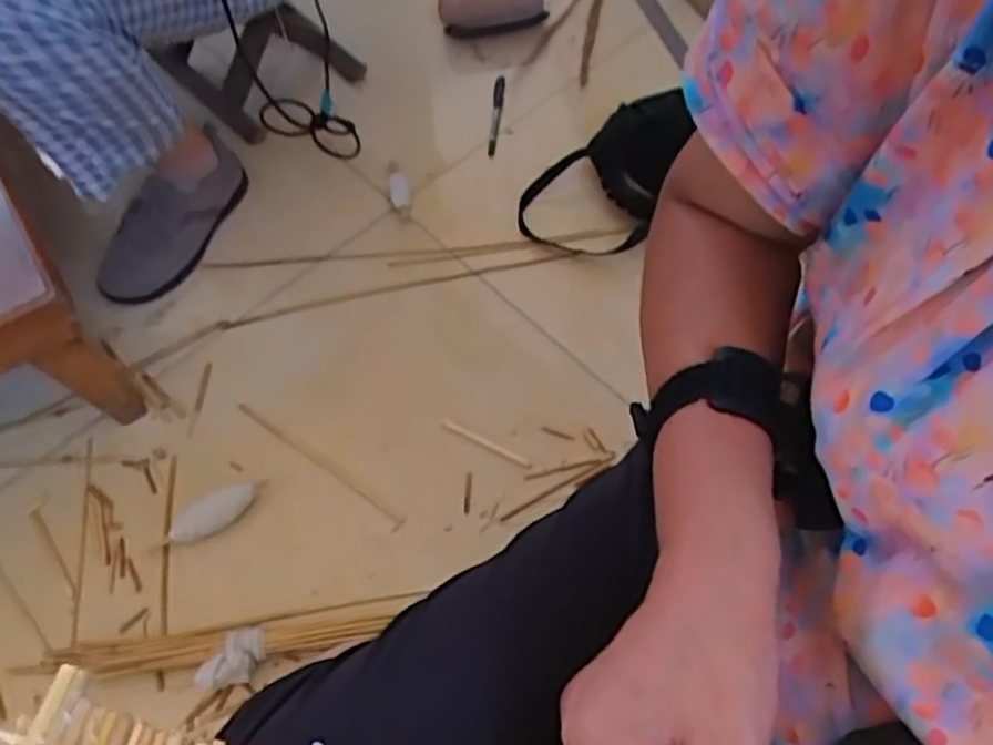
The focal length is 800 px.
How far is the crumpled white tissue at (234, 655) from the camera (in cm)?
75.3
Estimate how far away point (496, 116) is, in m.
1.120
